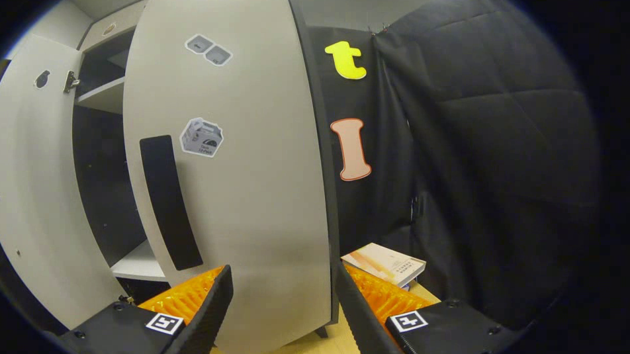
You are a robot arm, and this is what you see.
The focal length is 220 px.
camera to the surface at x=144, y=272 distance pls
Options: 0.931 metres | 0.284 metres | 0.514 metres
0.284 metres
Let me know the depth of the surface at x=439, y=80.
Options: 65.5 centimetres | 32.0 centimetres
65.5 centimetres
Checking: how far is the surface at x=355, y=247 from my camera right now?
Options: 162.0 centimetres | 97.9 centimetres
97.9 centimetres
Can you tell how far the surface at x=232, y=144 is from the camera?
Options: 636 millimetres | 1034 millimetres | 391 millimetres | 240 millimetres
240 millimetres
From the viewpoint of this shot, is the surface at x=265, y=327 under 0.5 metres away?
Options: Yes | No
Yes
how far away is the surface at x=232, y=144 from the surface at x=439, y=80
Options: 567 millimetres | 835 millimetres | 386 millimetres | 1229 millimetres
835 millimetres
